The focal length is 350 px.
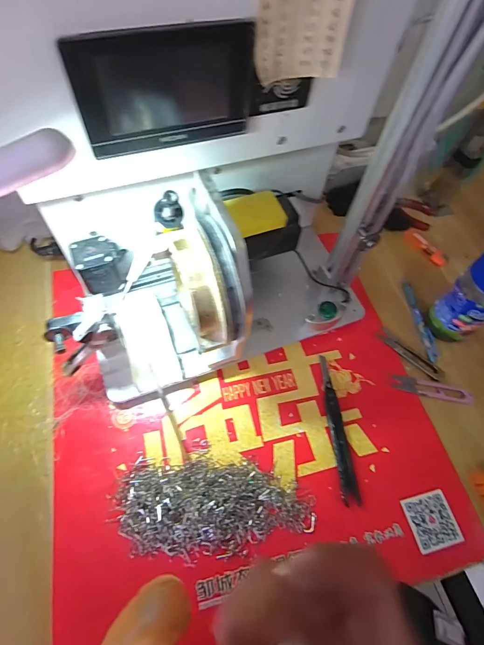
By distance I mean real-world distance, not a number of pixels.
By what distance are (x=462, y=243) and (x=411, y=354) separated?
0.287 m

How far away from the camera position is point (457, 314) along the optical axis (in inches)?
17.73

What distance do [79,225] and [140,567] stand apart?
0.363 metres

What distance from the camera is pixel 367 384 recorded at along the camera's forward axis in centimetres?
45.9

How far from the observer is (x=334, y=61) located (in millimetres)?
291

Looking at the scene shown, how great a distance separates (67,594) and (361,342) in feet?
1.401

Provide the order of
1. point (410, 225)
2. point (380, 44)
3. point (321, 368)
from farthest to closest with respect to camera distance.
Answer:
1. point (410, 225)
2. point (321, 368)
3. point (380, 44)

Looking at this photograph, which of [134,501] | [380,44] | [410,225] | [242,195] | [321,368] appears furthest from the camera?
[410,225]

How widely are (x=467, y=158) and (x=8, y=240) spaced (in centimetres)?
68.5

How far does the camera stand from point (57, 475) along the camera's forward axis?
15.07 inches

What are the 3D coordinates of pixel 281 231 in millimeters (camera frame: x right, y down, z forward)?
(45, -103, 400)

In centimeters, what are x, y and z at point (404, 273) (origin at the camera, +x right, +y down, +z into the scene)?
(25.7, -7.8, 55.9)

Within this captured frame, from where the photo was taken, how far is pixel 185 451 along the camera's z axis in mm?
401

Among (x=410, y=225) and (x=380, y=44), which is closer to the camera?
(x=380, y=44)

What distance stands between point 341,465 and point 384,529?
75 mm

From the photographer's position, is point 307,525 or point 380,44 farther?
point 307,525

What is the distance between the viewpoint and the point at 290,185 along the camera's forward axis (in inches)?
18.43

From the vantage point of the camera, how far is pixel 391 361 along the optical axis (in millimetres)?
475

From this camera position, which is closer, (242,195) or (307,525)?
(307,525)

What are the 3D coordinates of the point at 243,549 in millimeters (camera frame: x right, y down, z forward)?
(2, 230, 358)

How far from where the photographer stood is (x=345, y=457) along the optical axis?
40.3 cm

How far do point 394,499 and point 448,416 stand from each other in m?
0.129

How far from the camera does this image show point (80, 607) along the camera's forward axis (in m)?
0.325
